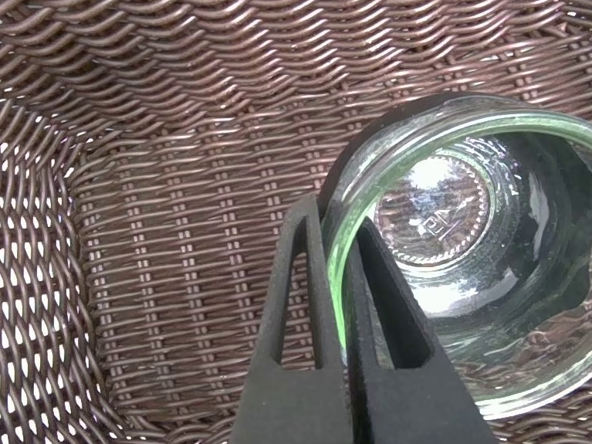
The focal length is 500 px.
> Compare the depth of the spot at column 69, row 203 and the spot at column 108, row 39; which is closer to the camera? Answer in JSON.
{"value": "spot at column 108, row 39"}
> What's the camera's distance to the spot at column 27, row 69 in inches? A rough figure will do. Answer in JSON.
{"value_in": 7}
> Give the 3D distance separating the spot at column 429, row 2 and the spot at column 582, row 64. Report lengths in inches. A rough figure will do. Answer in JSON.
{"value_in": 3}
